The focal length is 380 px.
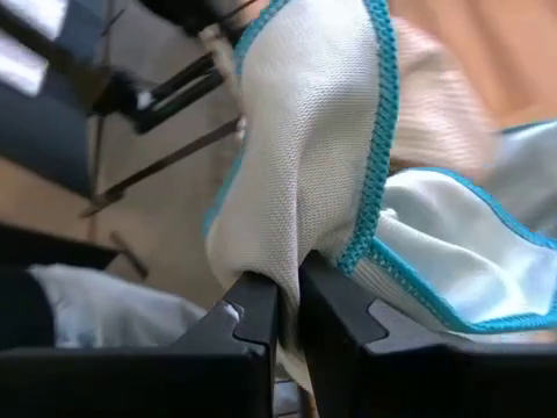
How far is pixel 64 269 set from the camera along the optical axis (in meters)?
0.716

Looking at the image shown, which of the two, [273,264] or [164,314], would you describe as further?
[164,314]

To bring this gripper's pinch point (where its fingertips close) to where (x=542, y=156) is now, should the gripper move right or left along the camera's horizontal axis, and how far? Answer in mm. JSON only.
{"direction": "right", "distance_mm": 214}

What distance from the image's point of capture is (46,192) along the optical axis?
111.16 inches

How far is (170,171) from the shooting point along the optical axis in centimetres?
208.4

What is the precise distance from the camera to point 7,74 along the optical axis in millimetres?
2283

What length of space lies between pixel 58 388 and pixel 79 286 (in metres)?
0.769

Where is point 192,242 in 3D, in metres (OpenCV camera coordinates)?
(-0.419, 0.159, 1.810)

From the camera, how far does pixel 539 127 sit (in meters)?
0.332

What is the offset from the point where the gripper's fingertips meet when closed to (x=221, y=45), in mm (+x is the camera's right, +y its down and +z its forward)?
(-95, -272, 473)

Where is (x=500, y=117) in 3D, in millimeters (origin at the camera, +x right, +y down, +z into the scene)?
(238, -98, 414)

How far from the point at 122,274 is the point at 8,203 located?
1.935 m

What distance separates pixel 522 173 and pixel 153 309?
0.751 metres

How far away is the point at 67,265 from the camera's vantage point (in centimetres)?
183.3

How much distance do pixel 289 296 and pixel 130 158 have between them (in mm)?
2465

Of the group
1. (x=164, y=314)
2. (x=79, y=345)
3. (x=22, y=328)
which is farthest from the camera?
(x=164, y=314)

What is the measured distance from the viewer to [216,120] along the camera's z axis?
6.575ft

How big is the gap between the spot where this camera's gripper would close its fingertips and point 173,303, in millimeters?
881

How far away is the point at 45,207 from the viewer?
2.761 meters

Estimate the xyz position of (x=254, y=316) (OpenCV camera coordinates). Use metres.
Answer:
(-0.004, 0.019, 0.067)

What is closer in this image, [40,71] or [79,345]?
[79,345]

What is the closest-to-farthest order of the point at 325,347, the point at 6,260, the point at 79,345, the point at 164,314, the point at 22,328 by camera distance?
the point at 325,347 < the point at 22,328 < the point at 79,345 < the point at 164,314 < the point at 6,260

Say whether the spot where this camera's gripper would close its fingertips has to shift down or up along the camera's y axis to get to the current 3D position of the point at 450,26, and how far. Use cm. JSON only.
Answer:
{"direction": "up", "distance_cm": 24.7}

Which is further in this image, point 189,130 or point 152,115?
point 189,130

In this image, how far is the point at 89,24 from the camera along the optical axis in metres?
2.954

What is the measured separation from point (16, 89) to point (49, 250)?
4.162ft

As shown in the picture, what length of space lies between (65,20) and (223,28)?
292.4 cm
